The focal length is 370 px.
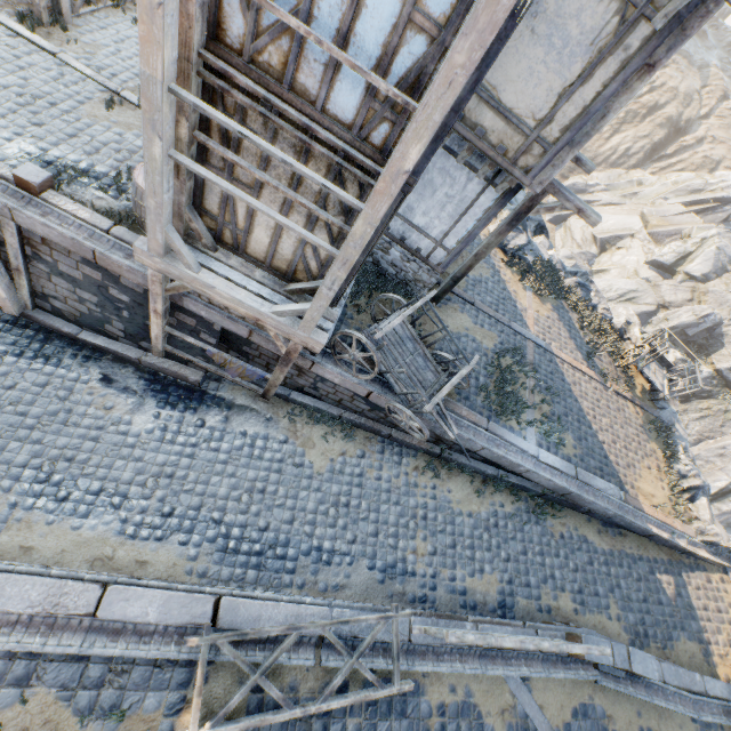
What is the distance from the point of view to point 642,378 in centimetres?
1390

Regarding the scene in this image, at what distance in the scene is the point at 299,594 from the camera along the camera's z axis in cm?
759

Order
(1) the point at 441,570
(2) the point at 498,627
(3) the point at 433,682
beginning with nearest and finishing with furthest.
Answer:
(3) the point at 433,682 < (2) the point at 498,627 < (1) the point at 441,570

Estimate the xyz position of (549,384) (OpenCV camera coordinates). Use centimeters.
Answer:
(562, 57, 1114)

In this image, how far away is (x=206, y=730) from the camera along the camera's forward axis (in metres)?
4.54

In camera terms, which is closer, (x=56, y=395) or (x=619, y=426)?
(x=56, y=395)

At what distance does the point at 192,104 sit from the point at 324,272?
122 inches

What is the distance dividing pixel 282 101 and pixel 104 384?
7.48 meters

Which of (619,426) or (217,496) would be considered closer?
(217,496)

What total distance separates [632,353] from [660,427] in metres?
2.71

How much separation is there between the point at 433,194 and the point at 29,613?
948 cm

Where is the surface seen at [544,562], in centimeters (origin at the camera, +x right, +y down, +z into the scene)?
(458, 505, 937)

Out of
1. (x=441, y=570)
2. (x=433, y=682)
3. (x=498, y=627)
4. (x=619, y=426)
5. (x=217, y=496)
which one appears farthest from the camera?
(x=619, y=426)

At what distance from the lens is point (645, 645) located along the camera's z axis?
29.6 ft

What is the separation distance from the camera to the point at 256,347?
8.39 metres

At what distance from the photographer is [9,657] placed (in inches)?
165

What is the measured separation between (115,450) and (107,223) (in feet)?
15.4

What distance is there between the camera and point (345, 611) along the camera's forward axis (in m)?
5.78

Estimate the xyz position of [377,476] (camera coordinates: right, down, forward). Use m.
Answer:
(0.30, 2.83, 9.28)

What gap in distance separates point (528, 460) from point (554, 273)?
26.4 ft

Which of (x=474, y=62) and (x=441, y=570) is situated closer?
(x=474, y=62)

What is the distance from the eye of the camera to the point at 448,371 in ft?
26.8

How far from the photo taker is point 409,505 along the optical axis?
915 cm
